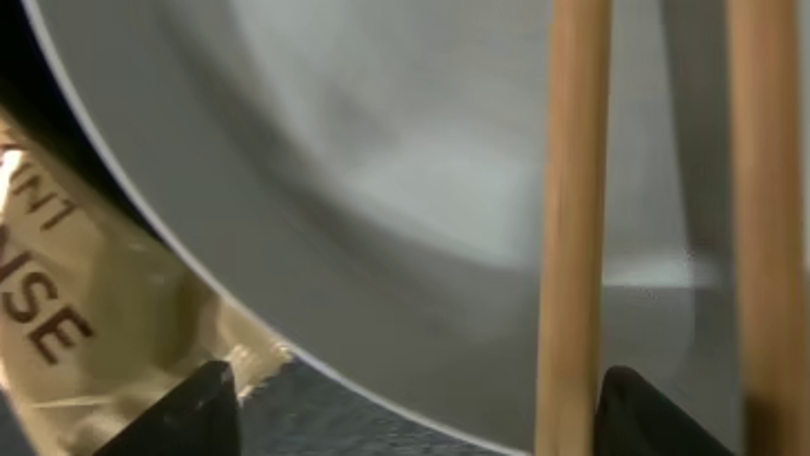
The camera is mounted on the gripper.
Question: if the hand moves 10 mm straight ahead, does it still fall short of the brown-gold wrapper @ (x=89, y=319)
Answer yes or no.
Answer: Yes.

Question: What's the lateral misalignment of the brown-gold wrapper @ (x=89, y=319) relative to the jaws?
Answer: Just about 53 mm left.

